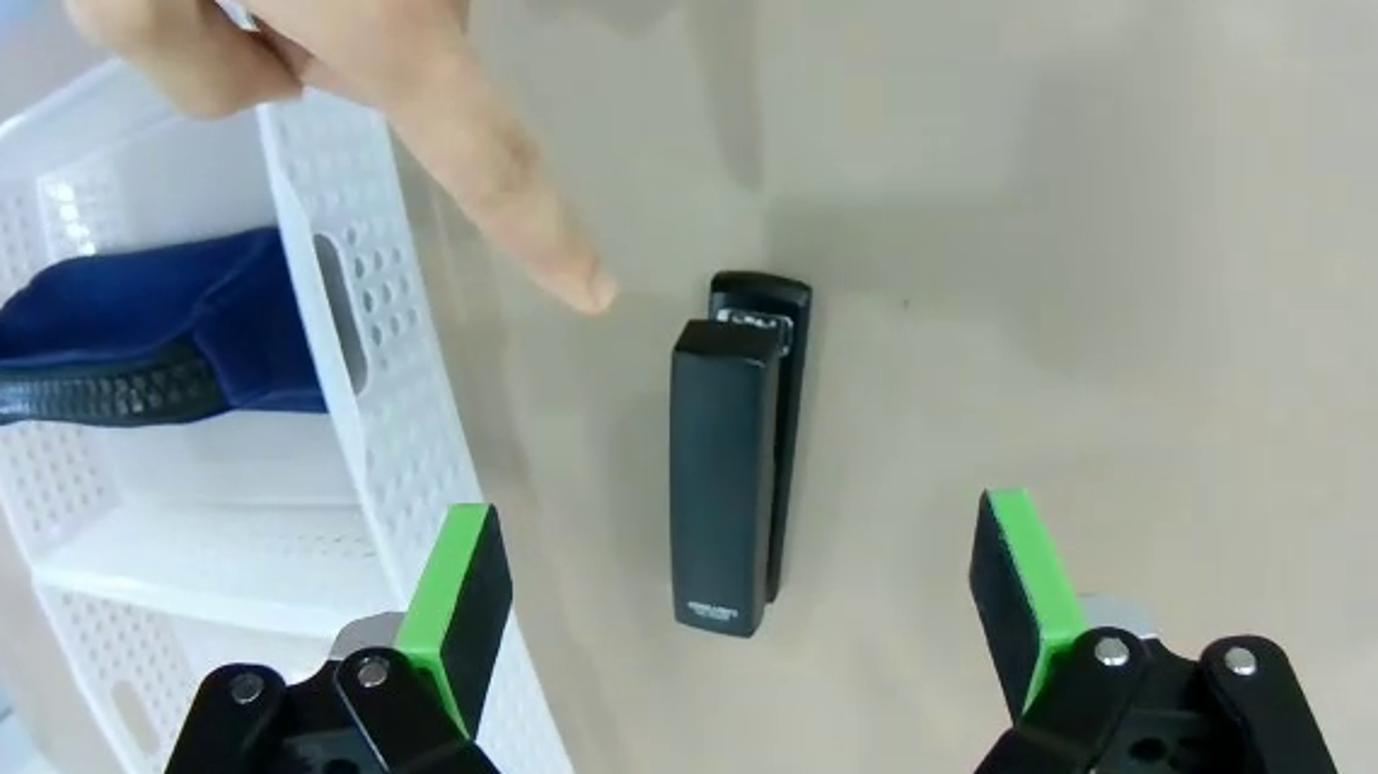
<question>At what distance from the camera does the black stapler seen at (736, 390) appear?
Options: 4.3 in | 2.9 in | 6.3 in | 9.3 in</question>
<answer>9.3 in</answer>
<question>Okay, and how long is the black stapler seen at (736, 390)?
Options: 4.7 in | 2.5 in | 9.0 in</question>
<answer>4.7 in</answer>
